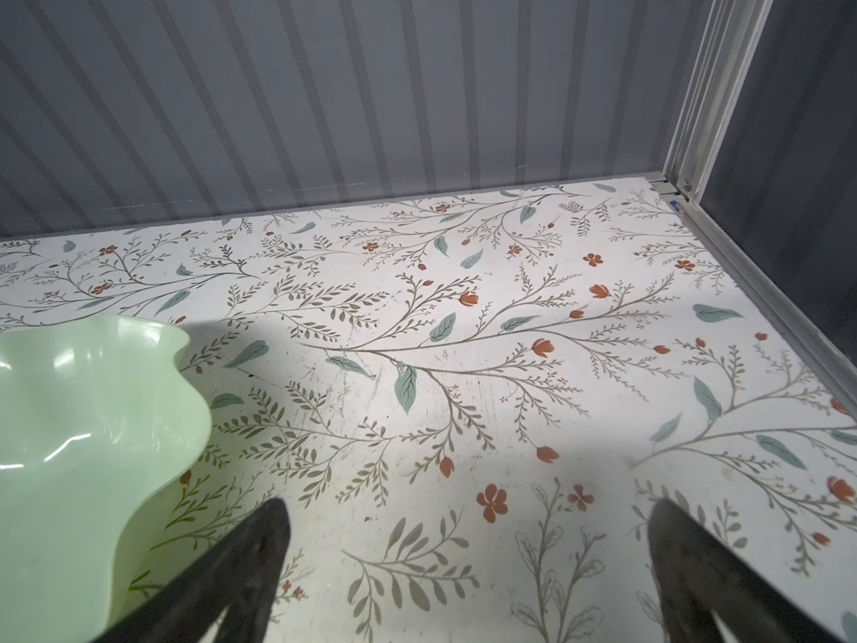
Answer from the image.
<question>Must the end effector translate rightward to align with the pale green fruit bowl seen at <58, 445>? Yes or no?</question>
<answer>No</answer>
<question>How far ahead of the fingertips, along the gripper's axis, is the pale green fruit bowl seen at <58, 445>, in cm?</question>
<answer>10.2 cm</answer>
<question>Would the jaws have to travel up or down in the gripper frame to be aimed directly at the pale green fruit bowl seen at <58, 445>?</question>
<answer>Down</answer>
